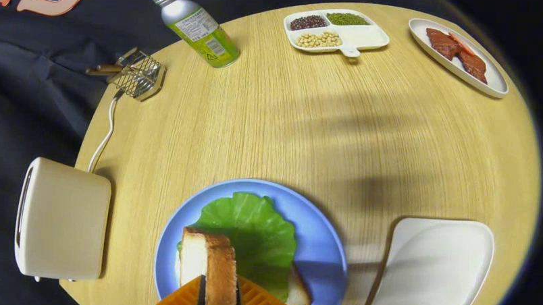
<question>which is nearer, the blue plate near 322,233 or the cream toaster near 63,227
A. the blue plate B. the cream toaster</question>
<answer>A</answer>
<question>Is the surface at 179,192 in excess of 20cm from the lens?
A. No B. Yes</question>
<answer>B</answer>
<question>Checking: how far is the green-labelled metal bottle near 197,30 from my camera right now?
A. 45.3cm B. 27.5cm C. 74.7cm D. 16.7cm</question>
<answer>B</answer>
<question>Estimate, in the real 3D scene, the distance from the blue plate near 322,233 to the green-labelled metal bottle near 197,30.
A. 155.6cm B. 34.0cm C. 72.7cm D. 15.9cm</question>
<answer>B</answer>
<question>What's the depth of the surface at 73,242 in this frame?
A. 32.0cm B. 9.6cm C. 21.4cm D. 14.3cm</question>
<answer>C</answer>
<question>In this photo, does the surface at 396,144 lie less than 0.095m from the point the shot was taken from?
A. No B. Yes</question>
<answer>A</answer>
